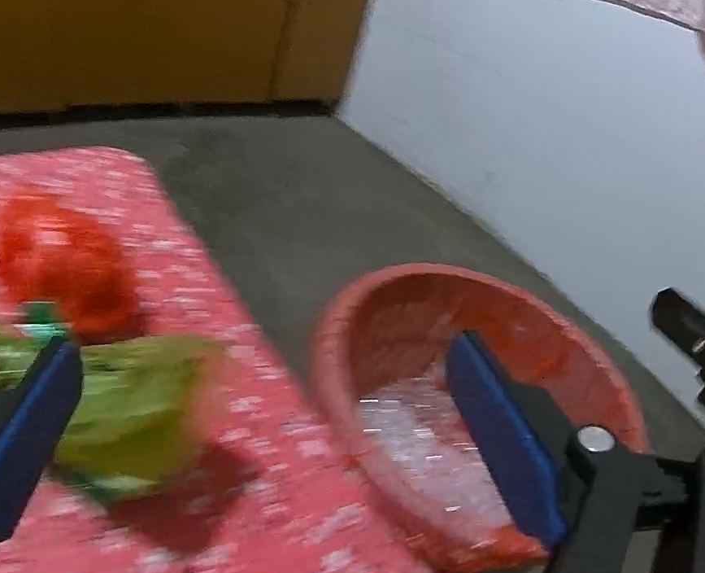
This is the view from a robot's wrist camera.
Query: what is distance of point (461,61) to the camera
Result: 1.56 m
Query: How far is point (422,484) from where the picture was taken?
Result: 0.42 m
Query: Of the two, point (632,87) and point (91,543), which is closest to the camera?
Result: point (91,543)
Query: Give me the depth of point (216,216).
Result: 1.30 m
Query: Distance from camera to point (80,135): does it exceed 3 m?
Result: no
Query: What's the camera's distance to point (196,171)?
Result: 1.44 m
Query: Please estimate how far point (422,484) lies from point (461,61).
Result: 1.50 m
